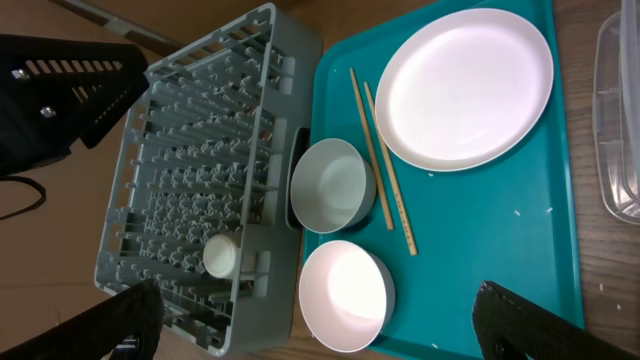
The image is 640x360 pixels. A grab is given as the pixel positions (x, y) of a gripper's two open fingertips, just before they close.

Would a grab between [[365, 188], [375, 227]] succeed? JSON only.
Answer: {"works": false, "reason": "slips"}

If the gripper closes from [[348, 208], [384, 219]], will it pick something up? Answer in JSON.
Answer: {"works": true}

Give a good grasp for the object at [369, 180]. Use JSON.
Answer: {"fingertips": [[357, 188], [390, 209]]}

